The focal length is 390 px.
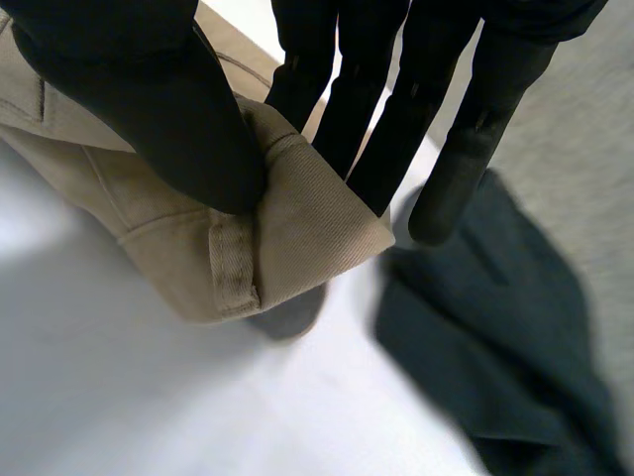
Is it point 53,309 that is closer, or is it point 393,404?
point 53,309

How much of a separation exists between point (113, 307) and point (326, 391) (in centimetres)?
11.4

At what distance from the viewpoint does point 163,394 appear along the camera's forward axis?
5.99 inches

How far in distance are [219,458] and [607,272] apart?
0.657 m

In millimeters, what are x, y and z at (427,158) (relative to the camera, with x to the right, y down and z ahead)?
(161, -108, 552)

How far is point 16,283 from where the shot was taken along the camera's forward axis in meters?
0.138

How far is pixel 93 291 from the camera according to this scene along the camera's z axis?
155 mm

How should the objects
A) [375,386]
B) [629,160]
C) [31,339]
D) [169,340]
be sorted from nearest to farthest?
[31,339] → [169,340] → [375,386] → [629,160]

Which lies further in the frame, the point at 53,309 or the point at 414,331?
the point at 414,331

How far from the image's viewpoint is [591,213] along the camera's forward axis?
0.571 meters

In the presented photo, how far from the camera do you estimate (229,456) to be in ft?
0.513

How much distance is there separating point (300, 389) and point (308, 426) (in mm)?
18

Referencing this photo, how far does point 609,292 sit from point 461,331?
50.8 centimetres

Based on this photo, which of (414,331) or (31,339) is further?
(414,331)

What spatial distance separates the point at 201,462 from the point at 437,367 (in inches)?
6.15

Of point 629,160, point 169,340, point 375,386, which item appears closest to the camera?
point 169,340

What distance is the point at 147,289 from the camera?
0.169 meters

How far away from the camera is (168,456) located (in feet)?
0.466

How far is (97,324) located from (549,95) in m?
0.608

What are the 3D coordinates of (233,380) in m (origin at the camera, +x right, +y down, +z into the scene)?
(-0.036, 0.065, 0.175)

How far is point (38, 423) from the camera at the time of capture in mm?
123

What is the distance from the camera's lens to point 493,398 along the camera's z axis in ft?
0.780

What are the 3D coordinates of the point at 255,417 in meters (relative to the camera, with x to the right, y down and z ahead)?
(-0.026, 0.081, 0.172)
